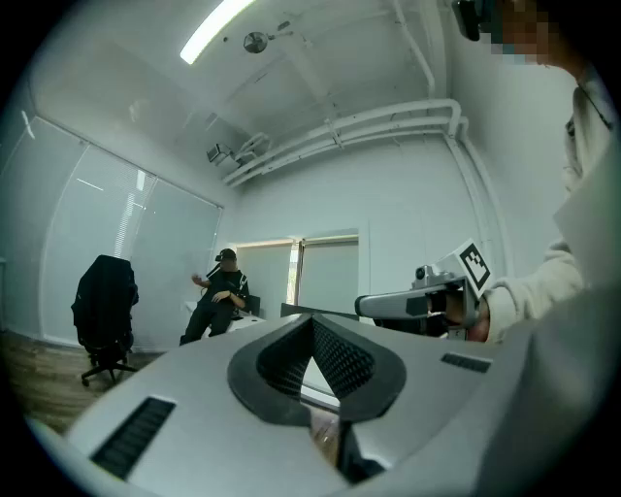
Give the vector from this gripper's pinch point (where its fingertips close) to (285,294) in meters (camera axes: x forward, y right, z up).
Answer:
(1.538, -0.291, -0.510)

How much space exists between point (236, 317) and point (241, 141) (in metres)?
2.891

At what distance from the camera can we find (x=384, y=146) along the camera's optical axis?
1.394 meters

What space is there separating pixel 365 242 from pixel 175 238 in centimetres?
233.6

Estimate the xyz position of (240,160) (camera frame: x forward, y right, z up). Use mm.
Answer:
(2095, -1157, 1423)

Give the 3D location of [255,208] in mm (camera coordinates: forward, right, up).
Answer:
(2166, -845, 595)

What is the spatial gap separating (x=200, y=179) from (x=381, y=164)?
251.9 cm

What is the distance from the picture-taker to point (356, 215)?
4.476 feet

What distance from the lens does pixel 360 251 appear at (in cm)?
123.7

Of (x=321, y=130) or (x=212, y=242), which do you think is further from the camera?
(x=212, y=242)

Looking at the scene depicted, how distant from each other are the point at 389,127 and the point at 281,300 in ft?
7.246

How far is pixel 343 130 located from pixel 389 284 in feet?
6.196

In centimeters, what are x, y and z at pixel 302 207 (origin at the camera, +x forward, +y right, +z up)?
(171.2, -9.3, 46.8)

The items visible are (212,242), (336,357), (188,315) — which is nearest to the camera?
(336,357)

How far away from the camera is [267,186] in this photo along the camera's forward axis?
2175 mm

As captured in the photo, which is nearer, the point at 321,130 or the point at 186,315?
the point at 321,130

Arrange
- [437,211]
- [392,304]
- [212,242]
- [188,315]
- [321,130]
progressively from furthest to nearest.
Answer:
1. [212,242]
2. [188,315]
3. [321,130]
4. [437,211]
5. [392,304]

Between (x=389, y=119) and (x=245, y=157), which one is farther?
(x=245, y=157)

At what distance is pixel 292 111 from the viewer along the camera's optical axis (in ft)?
5.379

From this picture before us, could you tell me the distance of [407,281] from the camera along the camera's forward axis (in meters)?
1.019

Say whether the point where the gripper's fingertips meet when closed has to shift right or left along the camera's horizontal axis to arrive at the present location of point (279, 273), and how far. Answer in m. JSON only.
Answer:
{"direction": "left", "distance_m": 0.379}

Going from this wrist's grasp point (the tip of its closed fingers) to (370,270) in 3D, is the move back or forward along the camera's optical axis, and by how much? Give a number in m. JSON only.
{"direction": "forward", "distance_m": 1.068}

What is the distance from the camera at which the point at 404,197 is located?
1.179m

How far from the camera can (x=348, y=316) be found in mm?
1069

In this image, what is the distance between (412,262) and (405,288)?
0.218m

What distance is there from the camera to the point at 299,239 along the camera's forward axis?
1.756m

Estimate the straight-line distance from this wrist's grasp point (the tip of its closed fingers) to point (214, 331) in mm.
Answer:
1248
